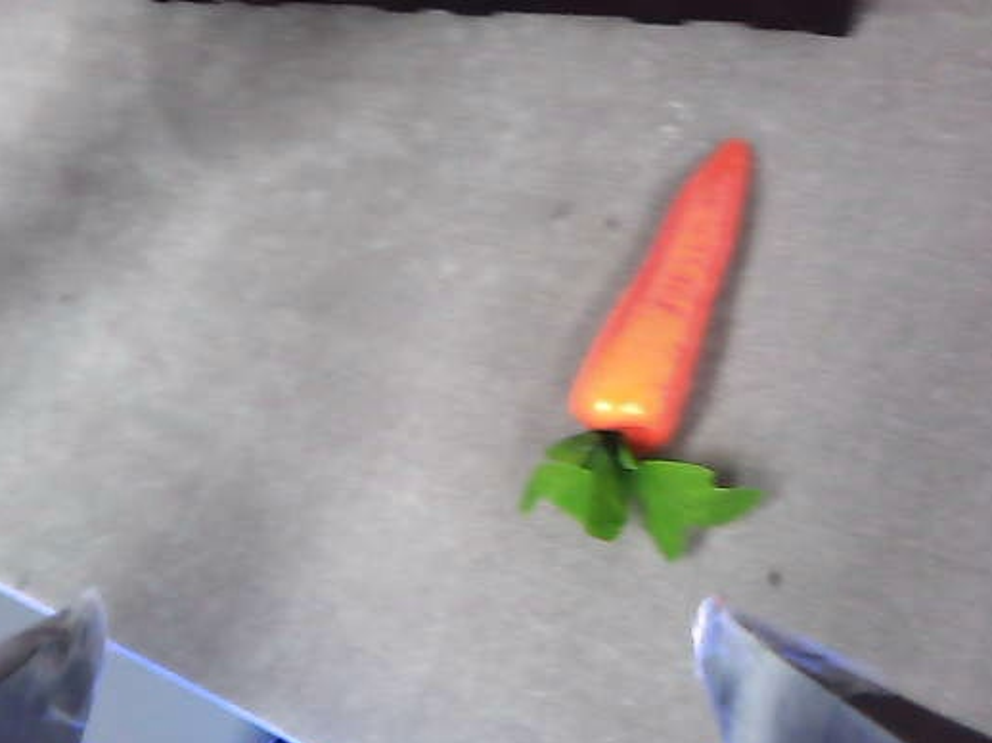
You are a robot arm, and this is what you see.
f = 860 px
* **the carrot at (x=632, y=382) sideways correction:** 8.3 cm to the right
